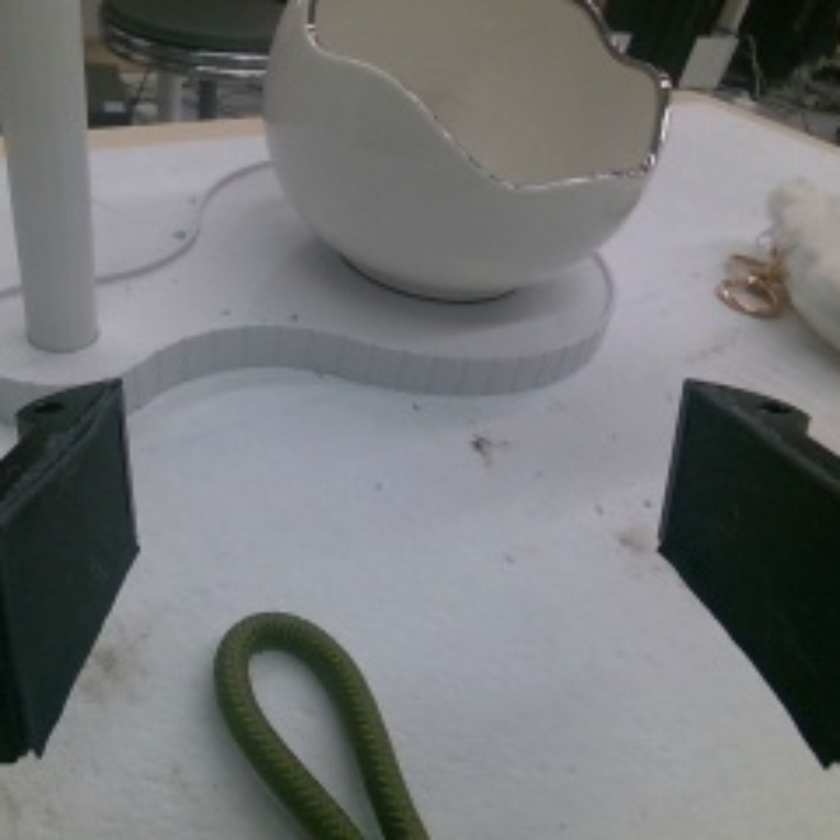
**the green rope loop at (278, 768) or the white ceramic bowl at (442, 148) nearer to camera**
The green rope loop

